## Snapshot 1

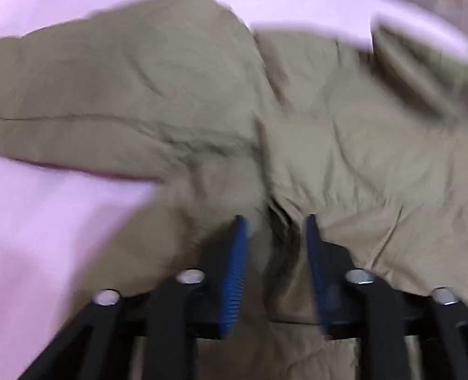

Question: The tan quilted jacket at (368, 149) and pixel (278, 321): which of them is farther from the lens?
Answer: The tan quilted jacket at (368, 149)

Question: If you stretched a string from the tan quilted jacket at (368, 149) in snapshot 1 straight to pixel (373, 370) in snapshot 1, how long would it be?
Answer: 15.9cm

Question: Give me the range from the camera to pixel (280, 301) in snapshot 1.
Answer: 12.2cm

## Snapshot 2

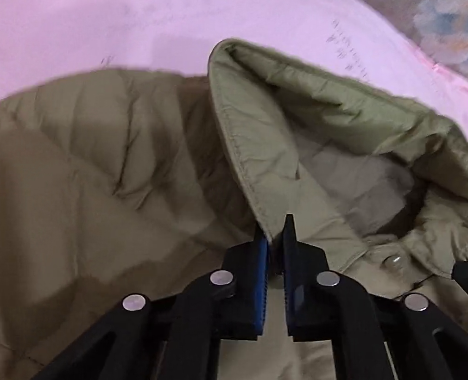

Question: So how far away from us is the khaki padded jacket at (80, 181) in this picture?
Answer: 12.5cm

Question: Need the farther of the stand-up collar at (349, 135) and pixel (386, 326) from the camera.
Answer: The stand-up collar at (349, 135)

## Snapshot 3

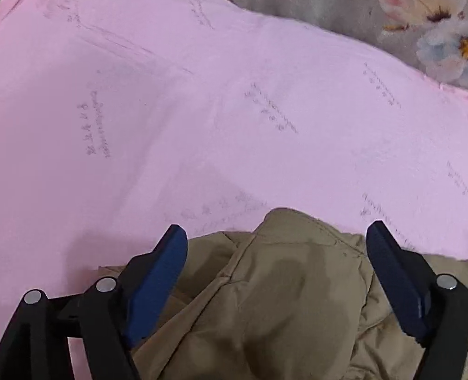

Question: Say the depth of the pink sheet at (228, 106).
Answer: 34.3cm

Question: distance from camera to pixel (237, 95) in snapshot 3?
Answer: 35.9cm

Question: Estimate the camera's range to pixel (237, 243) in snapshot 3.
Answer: 21.9cm

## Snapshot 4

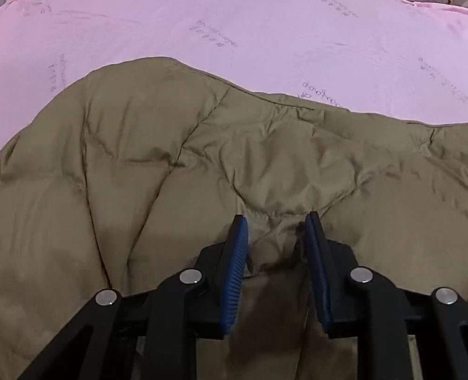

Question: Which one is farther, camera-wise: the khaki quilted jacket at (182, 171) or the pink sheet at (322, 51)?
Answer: The pink sheet

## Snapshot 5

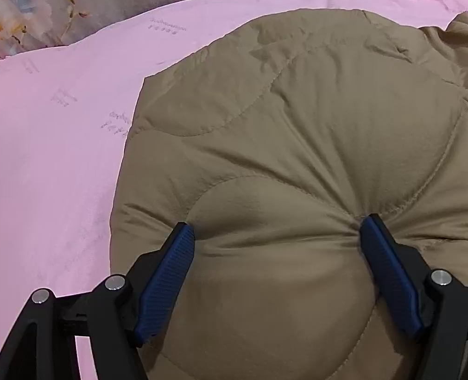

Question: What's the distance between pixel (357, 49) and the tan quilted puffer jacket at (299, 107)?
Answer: 5.6cm

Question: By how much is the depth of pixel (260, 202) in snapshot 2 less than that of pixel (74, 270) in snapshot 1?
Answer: 2.0cm

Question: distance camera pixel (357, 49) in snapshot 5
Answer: 13.7cm

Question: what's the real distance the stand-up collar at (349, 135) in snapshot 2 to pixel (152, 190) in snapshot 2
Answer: 12.4cm

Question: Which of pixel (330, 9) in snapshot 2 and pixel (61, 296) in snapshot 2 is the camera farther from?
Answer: Pixel (330, 9) in snapshot 2

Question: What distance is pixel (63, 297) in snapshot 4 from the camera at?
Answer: 9.4cm

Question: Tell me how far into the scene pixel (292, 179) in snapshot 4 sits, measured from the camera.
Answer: 13.1cm

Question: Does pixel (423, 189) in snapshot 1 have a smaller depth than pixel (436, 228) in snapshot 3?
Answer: Yes

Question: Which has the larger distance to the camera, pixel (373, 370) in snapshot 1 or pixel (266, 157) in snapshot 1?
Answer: Pixel (266, 157) in snapshot 1

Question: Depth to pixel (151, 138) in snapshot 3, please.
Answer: 28.5cm

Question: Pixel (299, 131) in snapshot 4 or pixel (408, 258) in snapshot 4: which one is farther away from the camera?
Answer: Pixel (299, 131) in snapshot 4

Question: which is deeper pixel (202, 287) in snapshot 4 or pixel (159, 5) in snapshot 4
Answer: Pixel (159, 5) in snapshot 4

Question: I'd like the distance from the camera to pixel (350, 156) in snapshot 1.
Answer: 17.2cm

